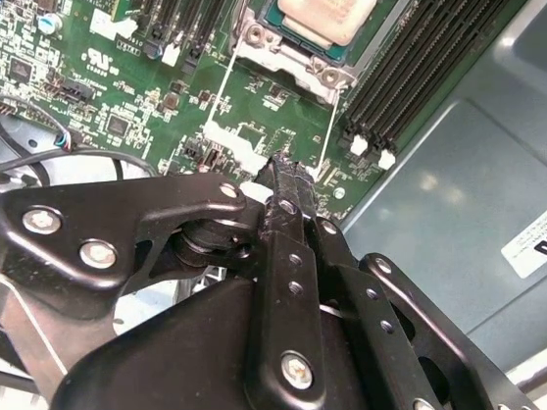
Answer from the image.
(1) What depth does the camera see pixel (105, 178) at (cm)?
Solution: Pixel (105, 178) sits about 26.5 cm away.
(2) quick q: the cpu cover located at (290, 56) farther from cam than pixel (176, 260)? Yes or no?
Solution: yes
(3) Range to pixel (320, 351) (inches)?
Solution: I'd estimate 2.7 in.
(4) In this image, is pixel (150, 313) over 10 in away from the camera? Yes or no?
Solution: no
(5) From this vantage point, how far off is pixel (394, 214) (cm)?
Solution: Roughly 23.4 cm.
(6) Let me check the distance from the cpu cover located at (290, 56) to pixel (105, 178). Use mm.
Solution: About 152 mm apart.
